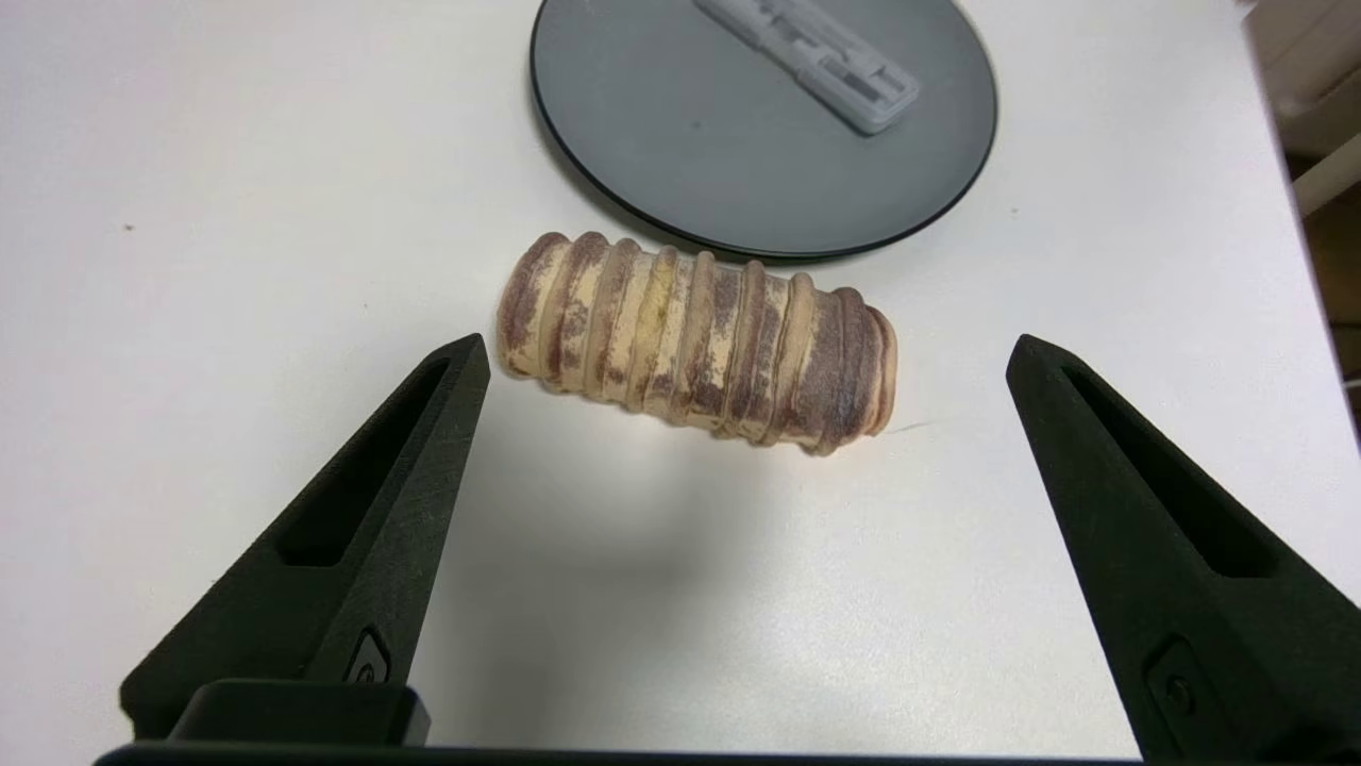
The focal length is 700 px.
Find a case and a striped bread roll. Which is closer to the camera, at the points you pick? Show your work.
Case: pixel (809, 59), depth ≈ 34.0 cm
Striped bread roll: pixel (696, 339), depth ≈ 24.9 cm
Compare the depths: 24.9 < 34.0
Answer: striped bread roll
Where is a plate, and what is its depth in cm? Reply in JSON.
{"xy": [691, 138], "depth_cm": 32.8}
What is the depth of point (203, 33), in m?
0.336
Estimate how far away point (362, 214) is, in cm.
30.3
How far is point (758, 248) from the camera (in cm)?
29.9
